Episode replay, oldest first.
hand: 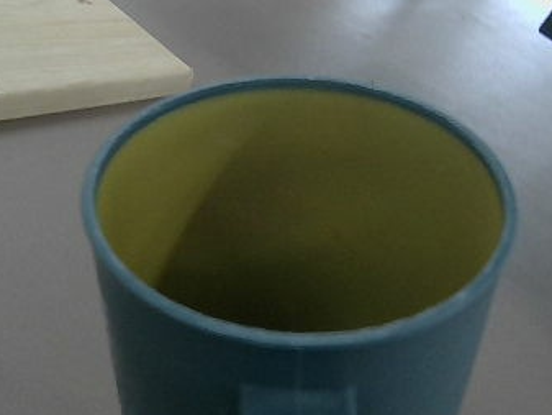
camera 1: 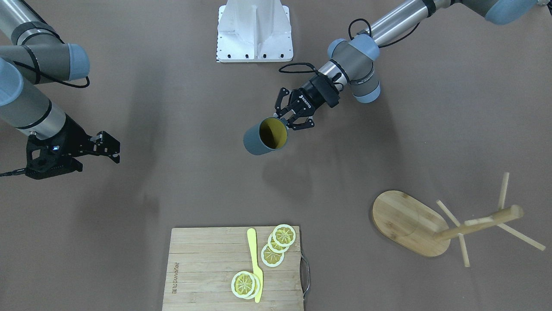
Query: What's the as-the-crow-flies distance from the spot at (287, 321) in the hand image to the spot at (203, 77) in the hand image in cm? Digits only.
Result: 35.4
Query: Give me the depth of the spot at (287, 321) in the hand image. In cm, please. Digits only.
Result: 17.9
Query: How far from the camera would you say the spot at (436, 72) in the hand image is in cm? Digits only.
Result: 72.0
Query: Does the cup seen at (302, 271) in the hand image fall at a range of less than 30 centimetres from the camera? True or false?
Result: True.
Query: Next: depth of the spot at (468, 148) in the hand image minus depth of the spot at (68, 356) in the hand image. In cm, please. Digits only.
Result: -13.5
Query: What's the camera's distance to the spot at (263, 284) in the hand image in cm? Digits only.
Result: 17.7
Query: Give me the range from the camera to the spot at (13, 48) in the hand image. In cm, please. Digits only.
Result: 40.1
